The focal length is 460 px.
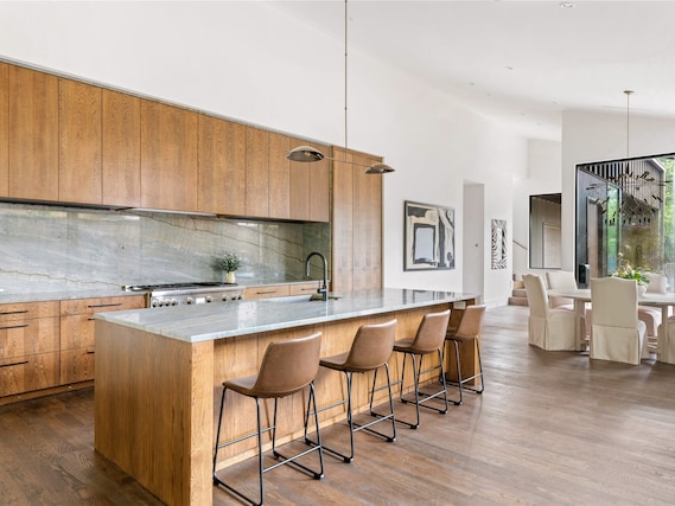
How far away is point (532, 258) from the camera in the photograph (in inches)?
483

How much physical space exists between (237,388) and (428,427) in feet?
5.19

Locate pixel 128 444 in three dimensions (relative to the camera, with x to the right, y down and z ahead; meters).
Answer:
(-1.15, 1.06, 2.48)

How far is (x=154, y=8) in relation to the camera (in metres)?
4.38

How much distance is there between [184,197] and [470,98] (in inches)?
236

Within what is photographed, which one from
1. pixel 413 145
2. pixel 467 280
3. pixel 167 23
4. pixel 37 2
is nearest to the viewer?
pixel 37 2

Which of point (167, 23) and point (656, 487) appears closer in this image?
point (656, 487)

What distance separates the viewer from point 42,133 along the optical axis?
12.0ft

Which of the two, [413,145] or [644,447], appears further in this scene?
[413,145]

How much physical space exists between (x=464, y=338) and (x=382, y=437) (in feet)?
3.92

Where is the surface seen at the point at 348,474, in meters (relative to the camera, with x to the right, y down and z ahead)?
(0.06, 1.23, 2.55)

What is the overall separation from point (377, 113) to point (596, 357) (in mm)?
4469

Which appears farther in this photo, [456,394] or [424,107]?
[424,107]

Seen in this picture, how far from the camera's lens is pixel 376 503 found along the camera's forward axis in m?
2.26

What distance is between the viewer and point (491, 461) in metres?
2.73

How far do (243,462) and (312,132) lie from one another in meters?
4.36

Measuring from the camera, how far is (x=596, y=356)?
5513 millimetres

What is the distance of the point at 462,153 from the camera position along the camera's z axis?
9.20 m

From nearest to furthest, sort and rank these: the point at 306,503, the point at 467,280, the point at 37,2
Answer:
the point at 306,503
the point at 37,2
the point at 467,280

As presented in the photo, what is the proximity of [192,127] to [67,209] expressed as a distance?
4.73 feet

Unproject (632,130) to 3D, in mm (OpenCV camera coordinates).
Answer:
(4900, -2031, 7765)

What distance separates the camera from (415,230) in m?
7.85

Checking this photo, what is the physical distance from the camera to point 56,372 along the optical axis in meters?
3.67
